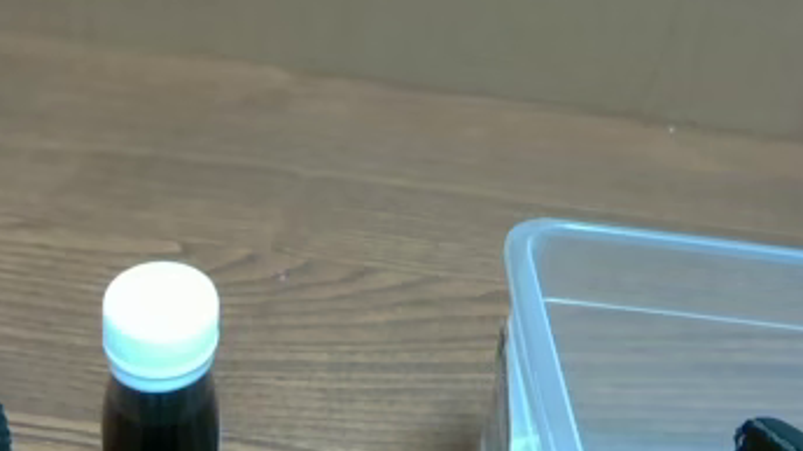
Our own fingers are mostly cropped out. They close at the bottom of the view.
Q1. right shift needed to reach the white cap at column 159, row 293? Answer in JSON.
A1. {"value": false}

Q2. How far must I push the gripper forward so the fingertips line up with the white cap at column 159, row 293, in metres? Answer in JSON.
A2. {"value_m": 0.092}

